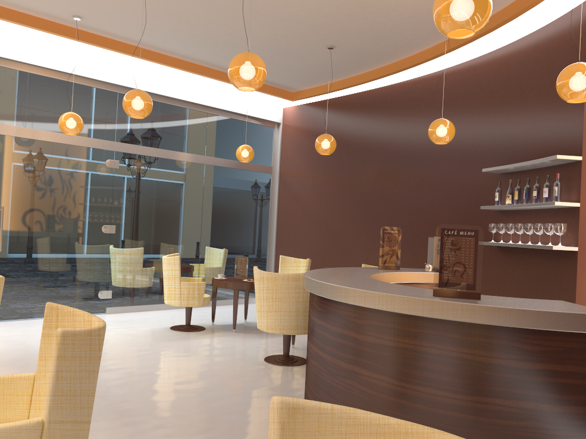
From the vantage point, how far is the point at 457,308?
278 cm

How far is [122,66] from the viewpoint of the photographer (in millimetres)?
8041

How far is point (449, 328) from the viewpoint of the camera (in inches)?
112

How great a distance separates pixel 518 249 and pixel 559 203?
1.09 meters

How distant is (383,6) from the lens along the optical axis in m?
5.96

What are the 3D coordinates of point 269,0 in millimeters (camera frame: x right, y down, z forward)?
(-261, -2464, 5954)

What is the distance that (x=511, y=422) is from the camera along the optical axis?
2710 millimetres

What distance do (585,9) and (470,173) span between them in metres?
2.32

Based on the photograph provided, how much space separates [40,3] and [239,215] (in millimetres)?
4688

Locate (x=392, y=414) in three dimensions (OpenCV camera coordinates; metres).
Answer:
(0.57, 1.12, 3.01)

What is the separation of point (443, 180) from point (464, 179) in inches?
15.4

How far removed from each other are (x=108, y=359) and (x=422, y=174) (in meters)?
4.87

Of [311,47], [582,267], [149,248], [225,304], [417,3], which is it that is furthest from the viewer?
[225,304]

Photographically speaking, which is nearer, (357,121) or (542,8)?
(542,8)

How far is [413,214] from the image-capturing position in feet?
25.5

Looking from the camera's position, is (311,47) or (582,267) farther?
(311,47)

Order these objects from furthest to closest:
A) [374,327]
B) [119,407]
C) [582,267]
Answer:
1. [582,267]
2. [119,407]
3. [374,327]

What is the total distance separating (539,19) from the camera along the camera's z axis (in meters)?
5.79

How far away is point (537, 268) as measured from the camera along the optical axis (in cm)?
565

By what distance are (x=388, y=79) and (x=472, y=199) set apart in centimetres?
260

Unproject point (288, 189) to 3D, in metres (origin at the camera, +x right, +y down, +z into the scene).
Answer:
(-0.09, -0.57, 10.08)

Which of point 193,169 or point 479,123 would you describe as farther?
point 193,169

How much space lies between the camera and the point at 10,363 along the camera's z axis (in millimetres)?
5105
